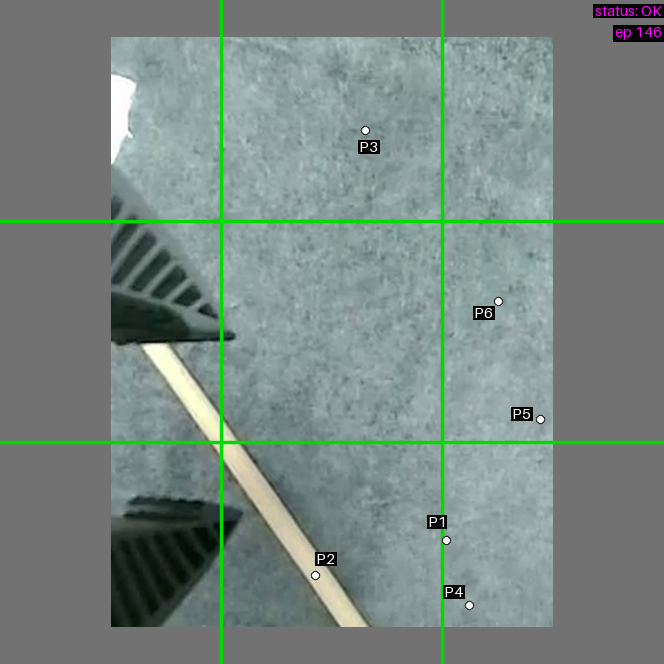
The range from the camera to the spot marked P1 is 18.7 cm.
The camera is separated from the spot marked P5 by 19.3 cm.
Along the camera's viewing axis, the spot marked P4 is 18.6 cm out.
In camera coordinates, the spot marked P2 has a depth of 18.1 cm.
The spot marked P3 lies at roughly 19.8 cm from the camera.
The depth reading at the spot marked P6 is 19.6 cm.
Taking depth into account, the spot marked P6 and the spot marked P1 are 6.2 cm apart.
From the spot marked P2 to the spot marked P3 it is 11.2 cm.
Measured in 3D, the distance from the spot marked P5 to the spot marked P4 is 5.1 cm.
